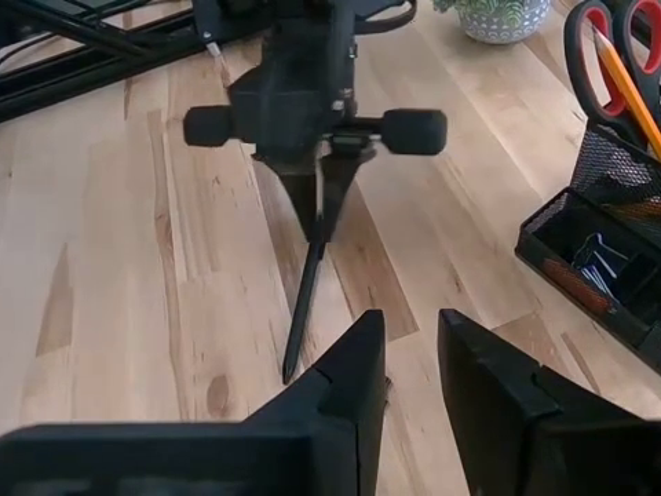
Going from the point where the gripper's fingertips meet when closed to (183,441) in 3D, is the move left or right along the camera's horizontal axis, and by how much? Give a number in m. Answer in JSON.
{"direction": "left", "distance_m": 0.033}

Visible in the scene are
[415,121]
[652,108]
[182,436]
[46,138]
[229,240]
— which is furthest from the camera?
[46,138]

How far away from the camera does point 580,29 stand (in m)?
0.23

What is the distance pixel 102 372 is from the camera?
362mm

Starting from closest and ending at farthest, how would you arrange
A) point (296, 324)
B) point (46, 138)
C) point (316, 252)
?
point (296, 324) → point (316, 252) → point (46, 138)

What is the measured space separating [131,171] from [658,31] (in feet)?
1.52

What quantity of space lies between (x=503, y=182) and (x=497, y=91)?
0.11 metres

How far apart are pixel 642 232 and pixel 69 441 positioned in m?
0.33

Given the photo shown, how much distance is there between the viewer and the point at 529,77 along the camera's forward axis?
0.42 m

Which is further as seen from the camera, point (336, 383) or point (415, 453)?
point (415, 453)

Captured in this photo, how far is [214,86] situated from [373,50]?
18.7 centimetres

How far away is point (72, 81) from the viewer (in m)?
0.57

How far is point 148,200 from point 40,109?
0.827 ft

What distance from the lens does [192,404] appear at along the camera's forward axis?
0.33 meters

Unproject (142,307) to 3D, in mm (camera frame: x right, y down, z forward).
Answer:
(-154, 49, 385)

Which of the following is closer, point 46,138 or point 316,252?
point 316,252

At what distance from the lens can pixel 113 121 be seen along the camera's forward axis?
53.5cm

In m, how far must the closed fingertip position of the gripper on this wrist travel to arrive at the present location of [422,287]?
0.23

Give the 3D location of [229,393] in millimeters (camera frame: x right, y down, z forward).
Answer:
(-71, 103, 327)

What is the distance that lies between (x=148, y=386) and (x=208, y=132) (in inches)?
7.55

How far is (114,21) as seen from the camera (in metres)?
0.66

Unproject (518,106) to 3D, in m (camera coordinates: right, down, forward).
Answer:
(0.176, -0.133, 0.404)

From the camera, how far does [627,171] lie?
0.840 feet

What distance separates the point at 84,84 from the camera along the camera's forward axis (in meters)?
0.57

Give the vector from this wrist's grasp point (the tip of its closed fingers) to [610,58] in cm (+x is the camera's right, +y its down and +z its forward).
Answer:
(13.5, -12.5, 12.7)

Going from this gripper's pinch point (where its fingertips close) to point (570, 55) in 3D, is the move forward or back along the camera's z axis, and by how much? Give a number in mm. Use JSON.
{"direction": "forward", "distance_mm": 131}

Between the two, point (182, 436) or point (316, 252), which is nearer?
point (182, 436)
